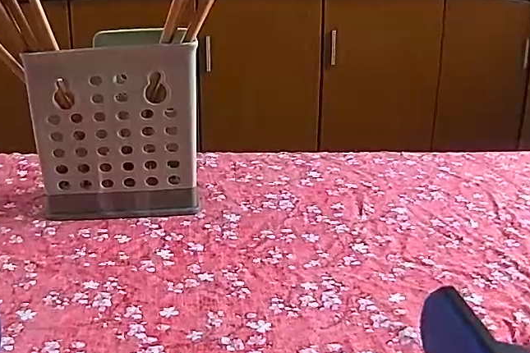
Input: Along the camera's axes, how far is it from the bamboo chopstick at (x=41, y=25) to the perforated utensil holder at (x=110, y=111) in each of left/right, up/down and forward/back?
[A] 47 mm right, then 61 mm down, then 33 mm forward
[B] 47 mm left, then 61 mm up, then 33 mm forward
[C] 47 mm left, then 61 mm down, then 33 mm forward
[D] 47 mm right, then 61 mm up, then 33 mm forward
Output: A
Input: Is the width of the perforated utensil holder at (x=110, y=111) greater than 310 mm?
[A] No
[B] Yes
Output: A
